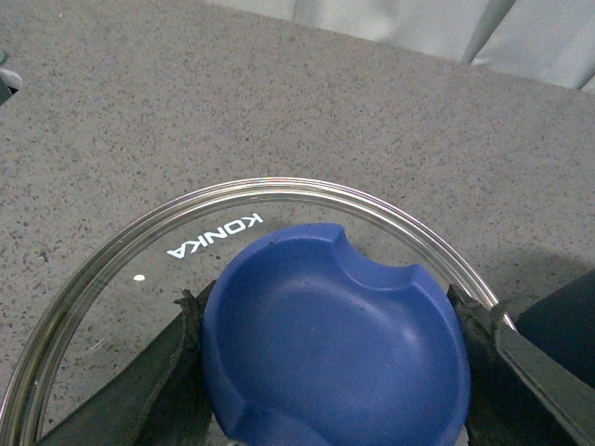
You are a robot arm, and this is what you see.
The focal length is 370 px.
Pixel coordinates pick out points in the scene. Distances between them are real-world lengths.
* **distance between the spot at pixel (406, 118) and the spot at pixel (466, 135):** 0.053 meters
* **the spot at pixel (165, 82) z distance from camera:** 0.292 meters
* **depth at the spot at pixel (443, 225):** 0.248 meters
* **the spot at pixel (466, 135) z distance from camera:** 0.313 meters
